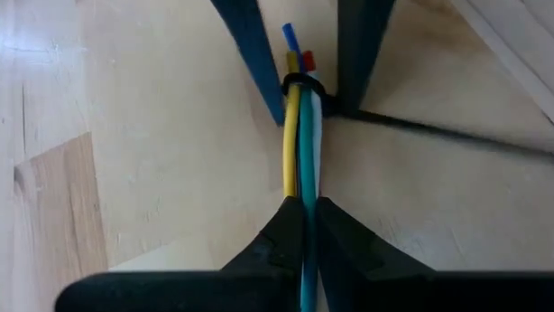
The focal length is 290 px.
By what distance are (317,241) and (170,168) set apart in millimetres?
68

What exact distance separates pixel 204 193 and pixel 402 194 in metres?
0.078

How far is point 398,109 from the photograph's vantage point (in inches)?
4.72

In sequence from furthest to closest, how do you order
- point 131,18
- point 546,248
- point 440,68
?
point 131,18 > point 440,68 > point 546,248

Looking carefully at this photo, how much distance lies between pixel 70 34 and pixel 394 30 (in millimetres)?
161

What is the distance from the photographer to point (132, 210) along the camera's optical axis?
12.0 centimetres

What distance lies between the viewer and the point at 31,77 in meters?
0.149

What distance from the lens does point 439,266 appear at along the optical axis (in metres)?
0.102

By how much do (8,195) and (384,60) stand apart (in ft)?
0.584

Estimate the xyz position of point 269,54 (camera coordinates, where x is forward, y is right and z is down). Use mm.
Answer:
(98, -2, -34)

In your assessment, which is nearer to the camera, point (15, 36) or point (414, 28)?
point (414, 28)

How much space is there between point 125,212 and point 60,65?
8.7 cm

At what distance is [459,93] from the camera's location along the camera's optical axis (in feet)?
0.382

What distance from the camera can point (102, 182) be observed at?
126 millimetres

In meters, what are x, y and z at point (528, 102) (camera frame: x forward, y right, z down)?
(0.110, 0.097, -0.021)

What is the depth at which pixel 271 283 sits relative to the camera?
1.35 inches

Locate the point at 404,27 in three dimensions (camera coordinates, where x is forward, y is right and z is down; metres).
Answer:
(0.129, 0.057, -0.057)

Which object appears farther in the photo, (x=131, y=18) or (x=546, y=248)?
(x=131, y=18)

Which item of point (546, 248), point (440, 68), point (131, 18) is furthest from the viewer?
point (131, 18)

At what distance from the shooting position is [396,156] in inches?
4.54

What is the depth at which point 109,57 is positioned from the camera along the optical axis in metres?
0.145

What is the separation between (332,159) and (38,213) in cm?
12.9

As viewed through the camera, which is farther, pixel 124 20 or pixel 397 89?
pixel 124 20
